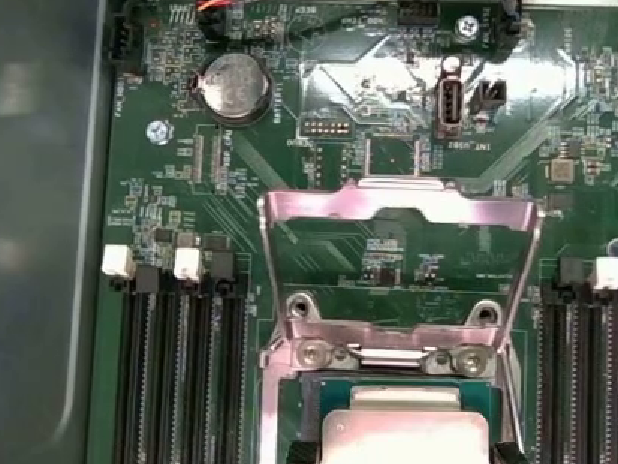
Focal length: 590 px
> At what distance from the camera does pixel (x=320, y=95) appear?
~18.2 cm.
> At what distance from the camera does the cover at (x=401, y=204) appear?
~12.5 cm.
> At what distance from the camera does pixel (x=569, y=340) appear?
~16.5 cm.
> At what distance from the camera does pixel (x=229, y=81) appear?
~17.9 cm.
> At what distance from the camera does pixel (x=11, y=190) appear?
~15.0 cm.
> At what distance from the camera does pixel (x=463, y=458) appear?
~14.2 cm.
